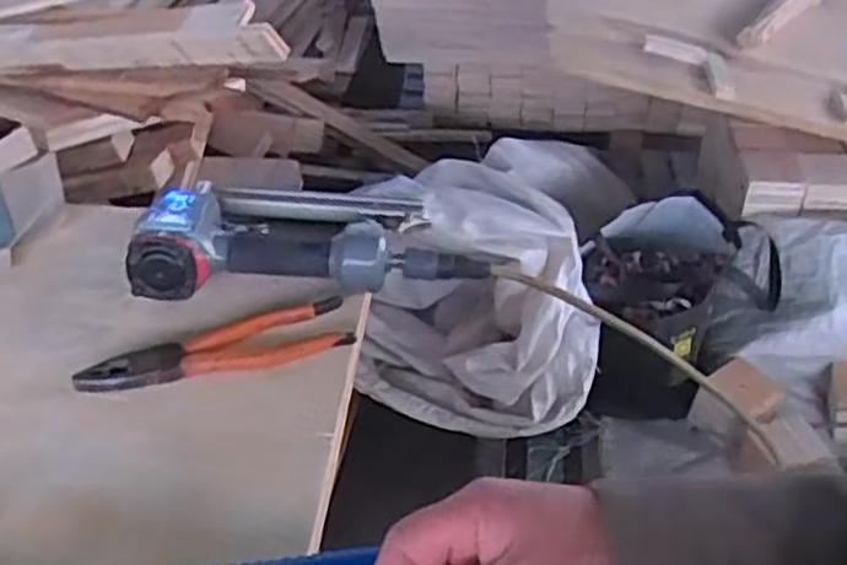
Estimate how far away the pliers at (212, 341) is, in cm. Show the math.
Edge pixels: (76, 373), (340, 306)
Actual size across the line of sight ~ 20.4 cm
Size in the image = sqrt((340 - 76)**2 + (373 - 306)**2) = 272 px
Focal length ~ 870 px
Distance = focal length * actual size / size in the image = 870 * 20.4 / 272 = 65.2 cm
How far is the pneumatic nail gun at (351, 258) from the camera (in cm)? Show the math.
Edge pixels: (127, 281), (489, 265)
Actual size across the line of sight ~ 30.7 cm
Size in the image = sqrt((489 - 127)**2 + (281 - 265)**2) = 362 px
Distance = focal length * actual size / size in the image = 870 * 30.7 / 362 = 73.8 cm
